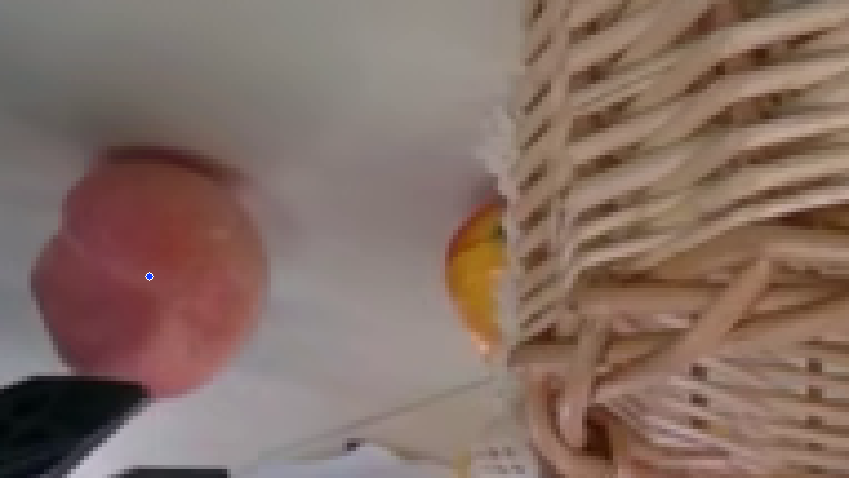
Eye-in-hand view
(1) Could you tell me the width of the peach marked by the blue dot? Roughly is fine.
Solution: 6 cm
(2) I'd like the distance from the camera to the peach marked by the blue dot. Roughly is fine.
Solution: 34 cm
